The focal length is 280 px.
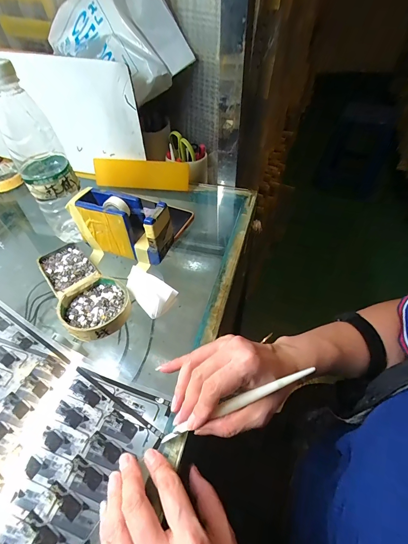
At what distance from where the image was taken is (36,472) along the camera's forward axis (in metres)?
0.23

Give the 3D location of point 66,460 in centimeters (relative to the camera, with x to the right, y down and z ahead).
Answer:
(-12.1, 16.5, 23.6)

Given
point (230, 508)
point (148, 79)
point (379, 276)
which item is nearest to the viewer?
point (230, 508)

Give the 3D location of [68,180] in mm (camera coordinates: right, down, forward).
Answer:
(-187, -125, 382)

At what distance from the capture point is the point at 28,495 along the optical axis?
0.22 metres

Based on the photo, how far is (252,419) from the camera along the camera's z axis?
23.9 centimetres

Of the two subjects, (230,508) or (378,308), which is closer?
(378,308)

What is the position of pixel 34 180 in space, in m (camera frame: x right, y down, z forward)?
(-0.220, -0.117, 0.358)

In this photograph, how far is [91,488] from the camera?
0.739 feet

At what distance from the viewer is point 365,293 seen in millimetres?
1737

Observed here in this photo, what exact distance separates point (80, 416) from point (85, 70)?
0.51 m

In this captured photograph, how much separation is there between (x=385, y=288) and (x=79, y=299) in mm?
1835

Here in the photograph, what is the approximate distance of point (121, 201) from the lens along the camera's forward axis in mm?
372

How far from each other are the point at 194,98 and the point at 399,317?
0.50 m

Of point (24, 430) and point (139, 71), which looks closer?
point (24, 430)

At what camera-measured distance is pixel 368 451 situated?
21.2cm

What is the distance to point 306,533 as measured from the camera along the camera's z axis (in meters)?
0.36

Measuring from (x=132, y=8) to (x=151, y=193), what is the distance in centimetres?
28.4

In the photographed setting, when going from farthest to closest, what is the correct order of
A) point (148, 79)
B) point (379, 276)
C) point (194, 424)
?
1. point (379, 276)
2. point (148, 79)
3. point (194, 424)

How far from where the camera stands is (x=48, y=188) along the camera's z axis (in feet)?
1.20

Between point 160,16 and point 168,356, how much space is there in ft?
1.84

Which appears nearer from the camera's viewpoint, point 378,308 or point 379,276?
point 378,308

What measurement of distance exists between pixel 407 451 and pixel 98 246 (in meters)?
0.41
